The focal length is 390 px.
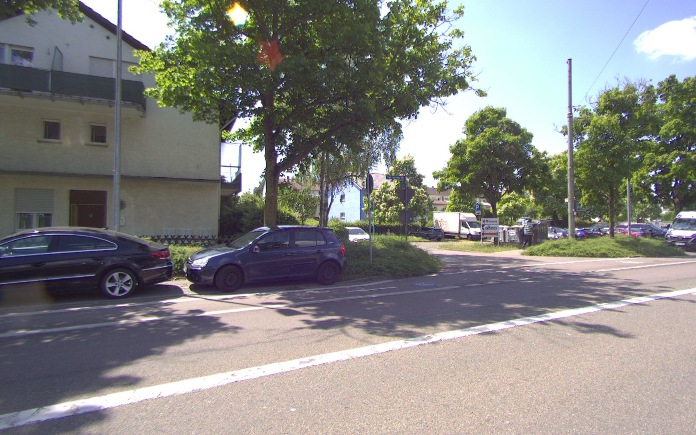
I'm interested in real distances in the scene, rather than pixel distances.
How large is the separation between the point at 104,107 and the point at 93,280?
36.1 feet

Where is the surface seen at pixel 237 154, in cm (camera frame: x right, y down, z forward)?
(-556, -304, 1934)

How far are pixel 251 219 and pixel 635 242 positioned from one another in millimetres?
21532

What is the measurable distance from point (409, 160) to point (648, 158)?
24.5 meters

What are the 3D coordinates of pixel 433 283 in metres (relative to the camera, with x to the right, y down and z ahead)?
(2.10, 1.54, 9.42)

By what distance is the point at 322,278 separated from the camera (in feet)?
33.3

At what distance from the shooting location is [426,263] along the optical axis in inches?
512

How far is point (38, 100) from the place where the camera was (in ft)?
49.3

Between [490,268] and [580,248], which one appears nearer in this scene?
[490,268]

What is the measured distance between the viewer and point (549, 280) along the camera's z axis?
976cm

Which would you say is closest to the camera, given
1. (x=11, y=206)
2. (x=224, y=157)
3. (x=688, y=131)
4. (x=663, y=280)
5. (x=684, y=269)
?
(x=663, y=280)

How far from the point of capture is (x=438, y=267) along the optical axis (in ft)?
45.2

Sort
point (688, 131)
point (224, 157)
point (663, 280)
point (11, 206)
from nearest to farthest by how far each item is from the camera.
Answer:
point (663, 280) < point (11, 206) < point (224, 157) < point (688, 131)

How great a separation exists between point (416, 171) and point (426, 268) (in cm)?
3294

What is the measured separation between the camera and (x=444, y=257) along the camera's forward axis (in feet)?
58.3

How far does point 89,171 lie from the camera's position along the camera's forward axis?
16.0m

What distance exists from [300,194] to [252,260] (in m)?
16.0

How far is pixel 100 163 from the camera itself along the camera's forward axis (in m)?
16.2

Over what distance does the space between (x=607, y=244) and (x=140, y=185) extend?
2303cm

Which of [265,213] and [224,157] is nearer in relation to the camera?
[265,213]

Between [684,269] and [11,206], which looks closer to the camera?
[684,269]

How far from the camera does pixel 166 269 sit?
8.62 meters

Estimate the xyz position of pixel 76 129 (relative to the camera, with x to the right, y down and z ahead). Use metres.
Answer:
(-11.21, -3.49, 15.90)
